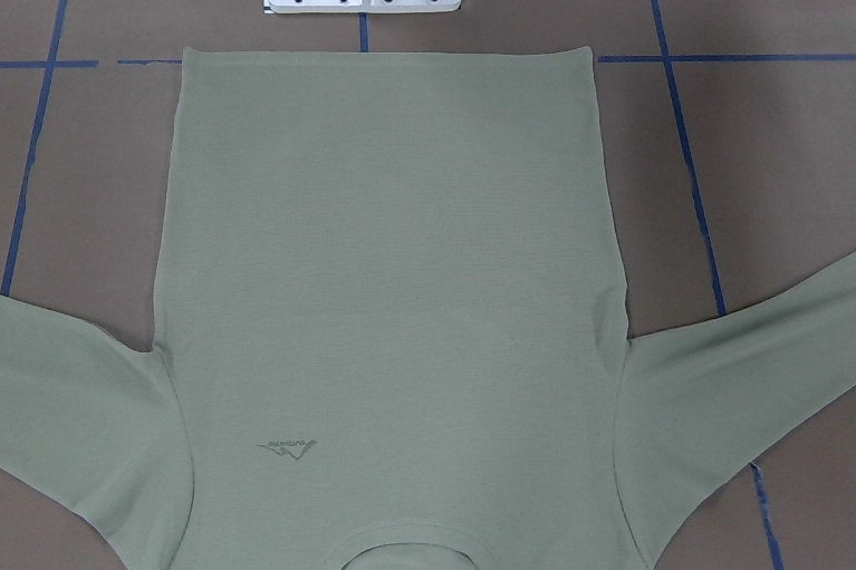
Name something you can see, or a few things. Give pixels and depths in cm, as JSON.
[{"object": "green long-sleeve shirt", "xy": [397, 390], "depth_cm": 80.4}]
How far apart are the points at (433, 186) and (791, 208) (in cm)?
43.8
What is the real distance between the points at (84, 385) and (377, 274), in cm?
33.0
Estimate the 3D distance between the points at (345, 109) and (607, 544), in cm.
58.1
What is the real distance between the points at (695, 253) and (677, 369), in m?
0.151
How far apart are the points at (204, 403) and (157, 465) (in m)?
0.075
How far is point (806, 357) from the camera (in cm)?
85.4
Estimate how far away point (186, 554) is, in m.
0.741
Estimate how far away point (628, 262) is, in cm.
88.9
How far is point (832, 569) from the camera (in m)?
0.760
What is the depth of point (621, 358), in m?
0.833
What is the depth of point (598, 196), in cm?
92.6
